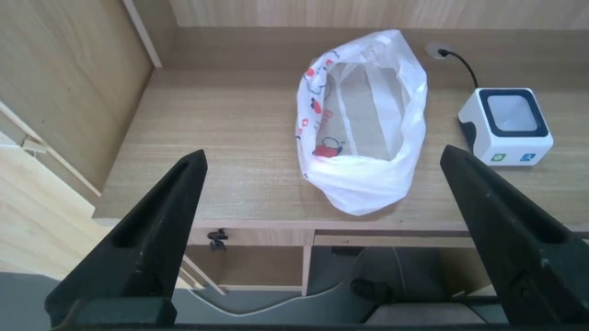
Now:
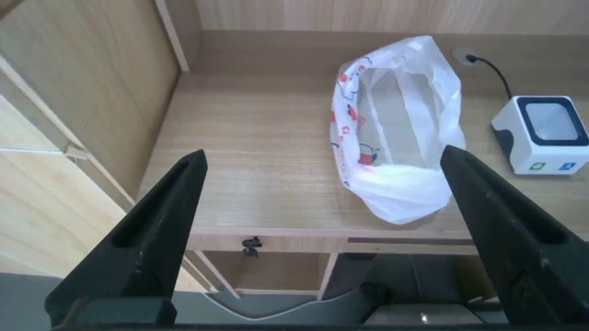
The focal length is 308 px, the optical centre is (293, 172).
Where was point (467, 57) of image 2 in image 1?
[440, 51]
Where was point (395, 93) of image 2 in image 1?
[364, 87]
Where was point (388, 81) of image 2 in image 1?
[358, 75]
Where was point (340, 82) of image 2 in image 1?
[306, 76]
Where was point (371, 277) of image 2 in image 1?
[356, 272]
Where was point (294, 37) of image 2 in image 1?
[268, 33]
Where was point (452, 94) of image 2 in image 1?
[418, 87]
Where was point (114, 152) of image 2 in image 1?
[79, 146]
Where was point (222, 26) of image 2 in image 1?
[196, 23]
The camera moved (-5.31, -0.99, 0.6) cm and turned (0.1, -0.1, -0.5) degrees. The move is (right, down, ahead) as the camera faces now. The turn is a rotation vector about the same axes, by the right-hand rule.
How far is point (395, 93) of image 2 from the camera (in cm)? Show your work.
Same point in image 1: (364, 87)
Lens distortion: small
With the camera's turn undone = (364, 87) rotated by (-0.1, 0.1, 0.5) degrees = (365, 88)
Parallax in x = 365 - 395 = -30 px
Pixels from centre = 365 - 293 = 72 px
Depth = (focal length * move right - pixels from centre * move ahead) / parallax = (308 * (-5.31) - 72 * 0.6) / (-30) = (-1635.48 - 43.2) / (-30) = -1678.68 / (-30) = 56.0 cm
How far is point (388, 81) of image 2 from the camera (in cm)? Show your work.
Same point in image 1: (358, 75)
Lens distortion: small
With the camera's turn undone = (358, 75) rotated by (-0.1, 0.1, 0.5) degrees = (359, 76)
Parallax in x = 359 - 388 = -29 px
Pixels from centre = 359 - 293 = 66 px
Depth = (focal length * move right - pixels from centre * move ahead) / parallax = (308 * (-5.31) - 66 * 0.6) / (-29) = (-1635.48 - 39.6) / (-29) = -1675.08 / (-29) = 57.8 cm
